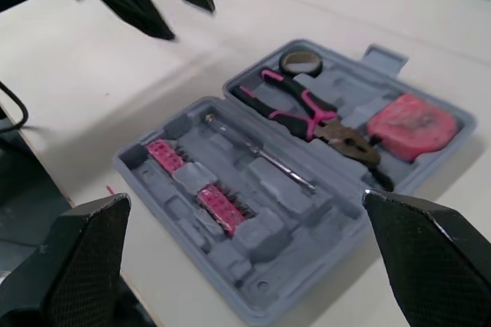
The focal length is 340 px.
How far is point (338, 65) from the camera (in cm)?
34.9
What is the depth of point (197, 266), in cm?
25.5
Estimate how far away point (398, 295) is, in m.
0.09
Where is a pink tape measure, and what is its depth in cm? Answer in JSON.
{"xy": [411, 128], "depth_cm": 27.1}
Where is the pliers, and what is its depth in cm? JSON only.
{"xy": [321, 125], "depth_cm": 30.3}
